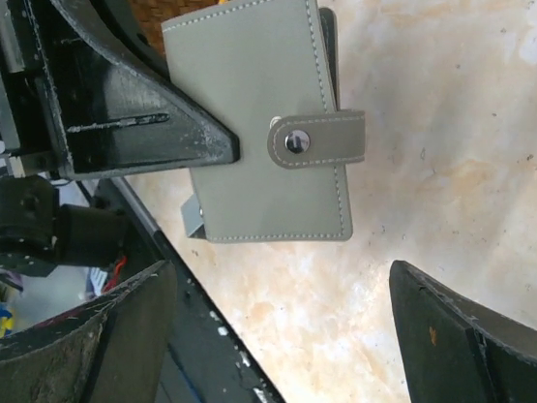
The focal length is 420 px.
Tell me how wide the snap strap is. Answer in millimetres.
~20 millimetres
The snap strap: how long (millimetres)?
~39 millimetres
